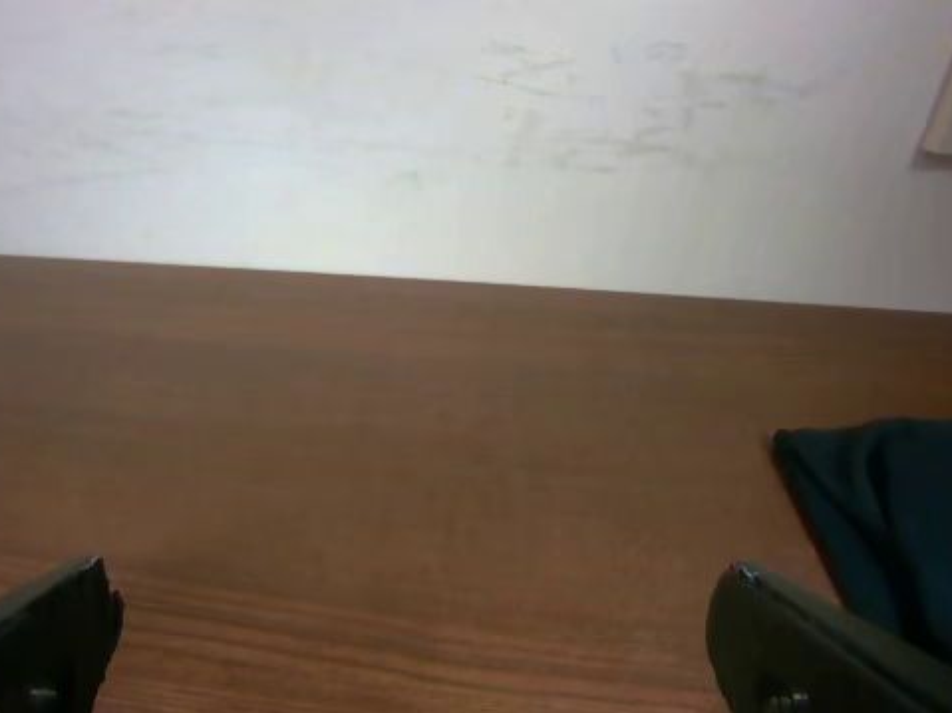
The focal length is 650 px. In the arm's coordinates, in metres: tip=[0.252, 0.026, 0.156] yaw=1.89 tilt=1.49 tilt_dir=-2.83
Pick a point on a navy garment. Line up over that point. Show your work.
Navy garment: at (923, 495)
Where the gripper would land: below the picture
Offset right in the picture ≈ 0.280 m
Offset up in the picture ≈ 0.202 m
Picture right, in the arm's axes = (cos(yaw), sin(yaw)) = (cos(1.89), sin(1.89)) = (-0.314, 0.949)
Picture up, in the arm's axes = (-sin(yaw), cos(yaw)) = (-0.949, -0.314)
Move = offset right * picture right + offset up * picture up = 0.280 * (-0.314, 0.949) + 0.202 * (-0.949, -0.314) = (-0.280, 0.202) m
Target = tip + move = (0.252, 0.026) + (-0.280, 0.202) = (-0.028, 0.228) m
Length of the move = sqrt((-0.280)^2 + 0.202^2) = 0.345 m
Lined up before the move (within 0.02 m)? 0.345 >= 0.02, so no
